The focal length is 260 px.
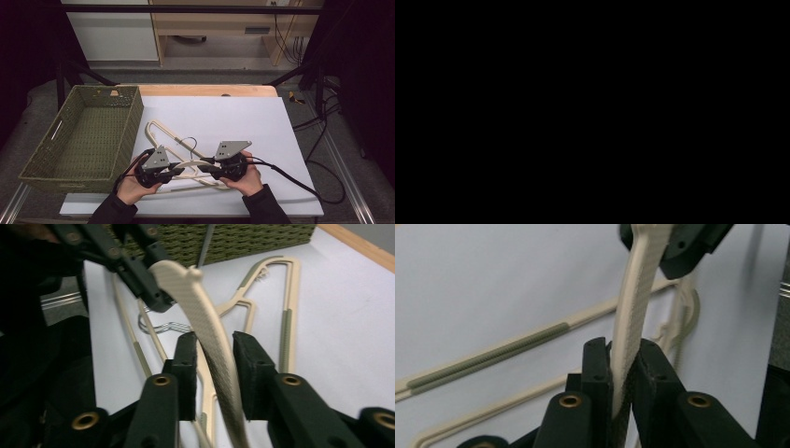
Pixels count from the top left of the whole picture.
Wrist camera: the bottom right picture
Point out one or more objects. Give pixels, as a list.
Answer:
- ribbed strip (633, 320)

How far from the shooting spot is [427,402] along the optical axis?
8.70 inches

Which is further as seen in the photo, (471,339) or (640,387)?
(471,339)

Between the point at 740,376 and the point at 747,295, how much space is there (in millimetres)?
101

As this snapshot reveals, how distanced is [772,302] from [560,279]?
8.83 inches

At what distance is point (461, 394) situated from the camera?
22.4cm

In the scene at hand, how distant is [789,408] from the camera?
29.8 cm

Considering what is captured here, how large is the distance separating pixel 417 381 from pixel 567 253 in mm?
212

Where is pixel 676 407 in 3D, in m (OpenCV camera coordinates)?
(0.022, 0.018, 0.067)

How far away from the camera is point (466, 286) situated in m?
0.301

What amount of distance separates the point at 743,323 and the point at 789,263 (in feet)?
4.335

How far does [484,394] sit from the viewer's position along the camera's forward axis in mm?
224

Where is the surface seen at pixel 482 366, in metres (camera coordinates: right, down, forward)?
(-0.100, 0.028, 0.237)

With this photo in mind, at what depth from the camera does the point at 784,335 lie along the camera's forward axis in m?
1.037

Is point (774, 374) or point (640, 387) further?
point (774, 374)

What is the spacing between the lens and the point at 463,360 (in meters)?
0.244

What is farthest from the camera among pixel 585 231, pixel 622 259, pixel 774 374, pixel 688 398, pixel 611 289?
pixel 774 374

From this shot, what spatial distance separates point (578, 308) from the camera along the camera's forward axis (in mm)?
276
